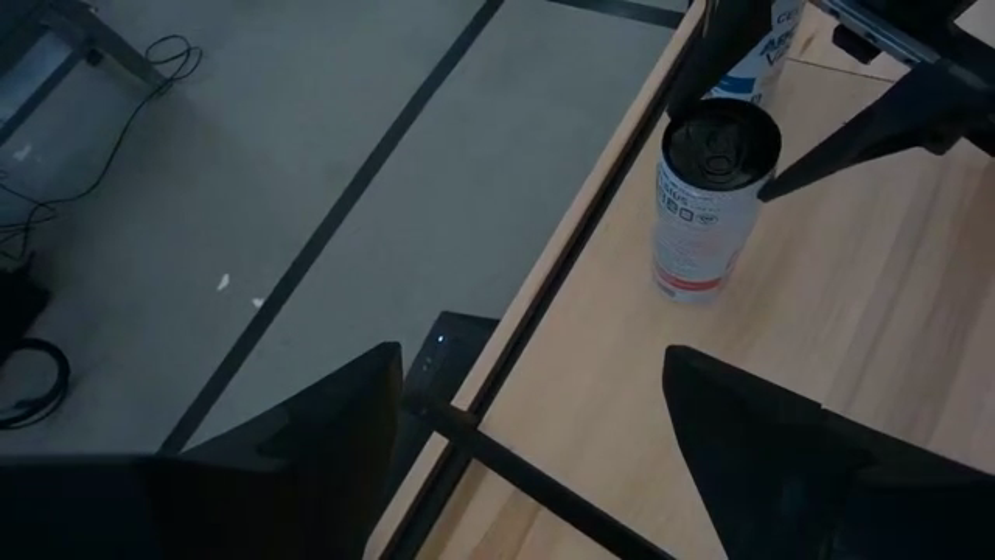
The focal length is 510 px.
Query: Is the can at x=720, y=147 positioned to the left or right of the gripper in this frame? Answer in a sentence.
Result: From the hand's current position, the can at x=720, y=147 is to the right.
Query: In the gripper's own coordinates, how far up or down is the can at x=720, y=147 from its approach axis? Answer in a sentence.
Result: In the end effector frame, the vertical misalignment between the approach axis and the can at x=720, y=147 is 3.5 cm up.
Query: how far ahead along the gripper direction is the can at x=720, y=147
Answer in a sentence.
Result: The gripper's remaining advance to be level with the can at x=720, y=147 is 15.4 cm.
